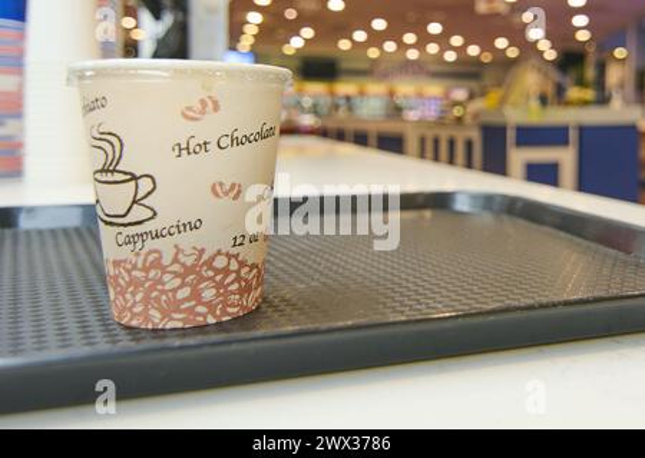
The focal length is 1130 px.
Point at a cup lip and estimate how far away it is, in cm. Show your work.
Location: (175, 67)
Edges: (69, 67), (290, 70)
Apparent size = √((290 − 69)² + (70 − 67)²) = 221 px
True size ≈ 8.9 cm
Distance = focal length × true size / apparent size = 1130 × 8.9 / 221 = 45.5 cm
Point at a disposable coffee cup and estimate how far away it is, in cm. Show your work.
Location: (181, 185)
Edges: (178, 62), (187, 325)
Apparent size = √((187 − 178)² + (325 − 62)²) = 263 px
True size ≈ 10.9 cm
Distance = focal length × true size / apparent size = 1130 × 10.9 / 263 = 46.8 cm
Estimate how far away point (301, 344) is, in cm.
44.2
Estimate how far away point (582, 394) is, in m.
0.434
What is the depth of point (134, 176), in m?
0.460
